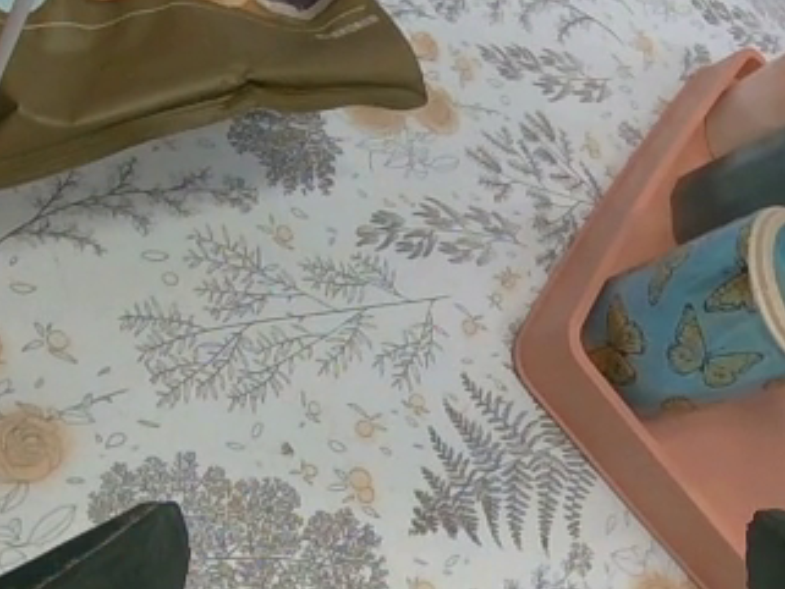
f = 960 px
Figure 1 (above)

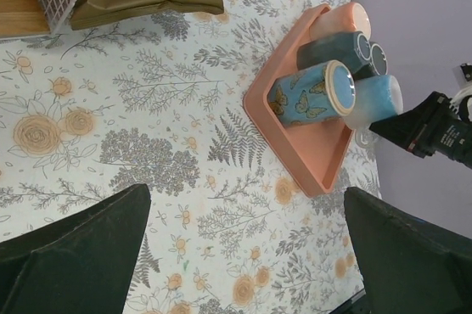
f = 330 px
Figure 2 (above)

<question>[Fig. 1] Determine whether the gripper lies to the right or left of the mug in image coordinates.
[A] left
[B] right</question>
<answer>A</answer>
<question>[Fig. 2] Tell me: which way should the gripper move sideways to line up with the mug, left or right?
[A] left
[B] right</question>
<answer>B</answer>
